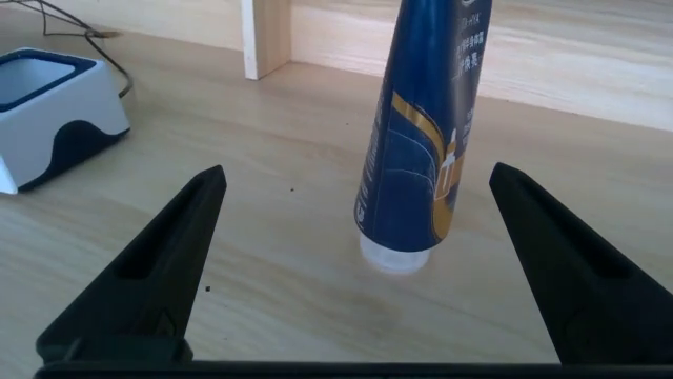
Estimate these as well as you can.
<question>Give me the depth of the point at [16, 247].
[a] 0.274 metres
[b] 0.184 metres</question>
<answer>b</answer>
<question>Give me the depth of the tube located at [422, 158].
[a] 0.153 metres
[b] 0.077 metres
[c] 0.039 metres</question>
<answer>a</answer>
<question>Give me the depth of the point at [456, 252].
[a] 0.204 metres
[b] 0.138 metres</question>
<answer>a</answer>
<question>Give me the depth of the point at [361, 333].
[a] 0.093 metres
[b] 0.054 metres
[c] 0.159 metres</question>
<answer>c</answer>
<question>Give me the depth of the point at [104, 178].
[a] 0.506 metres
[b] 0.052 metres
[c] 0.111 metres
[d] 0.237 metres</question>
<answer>d</answer>
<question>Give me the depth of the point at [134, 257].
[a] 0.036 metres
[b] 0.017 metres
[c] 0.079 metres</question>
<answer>c</answer>
